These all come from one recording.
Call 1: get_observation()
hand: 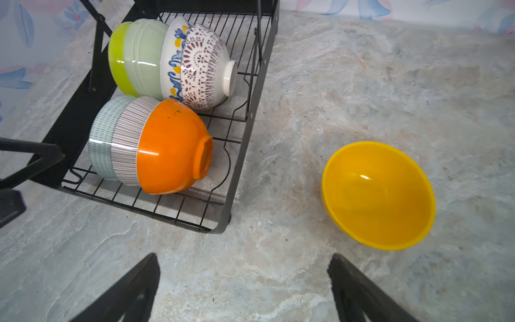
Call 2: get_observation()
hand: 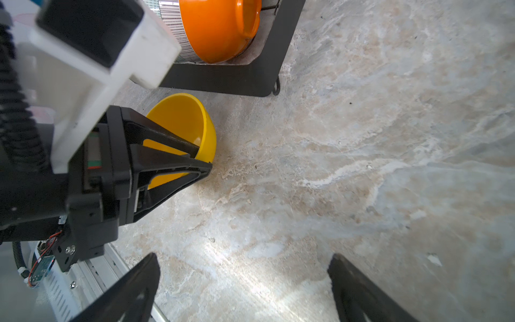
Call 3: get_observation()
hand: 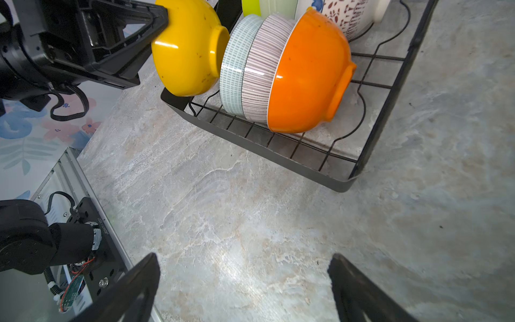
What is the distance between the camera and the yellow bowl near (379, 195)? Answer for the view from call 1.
That's 9.4 inches.
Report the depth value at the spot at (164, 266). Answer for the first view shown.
The camera is 10.0 inches from the spot at (164, 266).
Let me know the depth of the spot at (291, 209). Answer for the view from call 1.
The camera is 10.2 inches from the spot at (291, 209).
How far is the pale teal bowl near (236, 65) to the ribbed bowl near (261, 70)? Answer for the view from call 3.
Somewhere around 1.2 inches.
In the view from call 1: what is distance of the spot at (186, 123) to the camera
It's 8.3 inches away.
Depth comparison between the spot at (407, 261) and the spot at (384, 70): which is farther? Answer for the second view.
I'd go with the spot at (384, 70).
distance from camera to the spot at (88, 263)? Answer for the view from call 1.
The camera is 10.6 inches from the spot at (88, 263).
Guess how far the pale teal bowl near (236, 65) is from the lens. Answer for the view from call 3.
7.5 inches, roughly.
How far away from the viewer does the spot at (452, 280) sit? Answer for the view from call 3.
About 6.3 inches from the camera.
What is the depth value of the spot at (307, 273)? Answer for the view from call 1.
About 9.1 inches from the camera.
